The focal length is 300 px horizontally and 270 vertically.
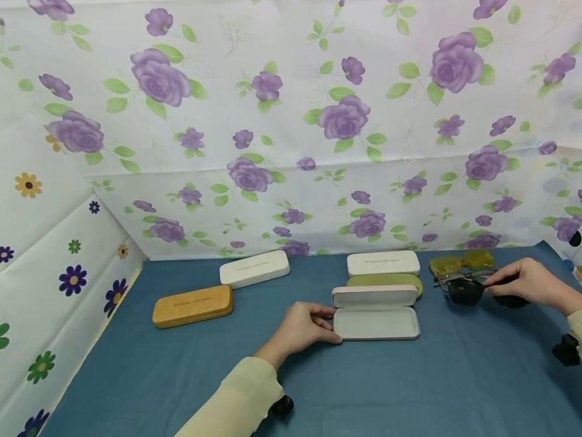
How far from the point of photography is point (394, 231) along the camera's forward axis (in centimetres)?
66.8

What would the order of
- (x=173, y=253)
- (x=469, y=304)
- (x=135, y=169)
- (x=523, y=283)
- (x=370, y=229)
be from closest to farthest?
(x=523, y=283) → (x=469, y=304) → (x=135, y=169) → (x=370, y=229) → (x=173, y=253)

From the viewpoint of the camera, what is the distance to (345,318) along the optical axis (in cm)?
59.4

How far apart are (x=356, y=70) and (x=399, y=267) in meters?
0.445

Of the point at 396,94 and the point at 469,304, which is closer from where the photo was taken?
the point at 396,94

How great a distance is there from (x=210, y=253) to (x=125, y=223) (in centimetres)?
19.8

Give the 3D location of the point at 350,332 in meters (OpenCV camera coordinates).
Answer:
(0.116, 0.245, 0.573)

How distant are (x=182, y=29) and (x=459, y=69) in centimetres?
40.9

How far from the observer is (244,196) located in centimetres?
62.4

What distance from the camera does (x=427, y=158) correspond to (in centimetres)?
53.8

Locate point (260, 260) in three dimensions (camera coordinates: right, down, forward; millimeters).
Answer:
(-71, 112, 728)

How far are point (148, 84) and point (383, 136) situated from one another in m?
0.390

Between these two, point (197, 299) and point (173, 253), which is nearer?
point (197, 299)

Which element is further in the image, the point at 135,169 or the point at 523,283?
the point at 135,169

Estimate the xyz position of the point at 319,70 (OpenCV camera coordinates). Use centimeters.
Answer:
(4.5, -25.0, 45.7)

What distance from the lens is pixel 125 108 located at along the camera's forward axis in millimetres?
514

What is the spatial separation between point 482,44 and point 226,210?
54.4cm

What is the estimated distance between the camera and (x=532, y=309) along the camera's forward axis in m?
0.552

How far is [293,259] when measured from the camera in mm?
752

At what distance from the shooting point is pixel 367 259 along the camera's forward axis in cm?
67.9

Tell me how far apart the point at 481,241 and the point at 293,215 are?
464mm

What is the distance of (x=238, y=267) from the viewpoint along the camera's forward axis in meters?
0.723

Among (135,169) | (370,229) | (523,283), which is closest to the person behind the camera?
(523,283)
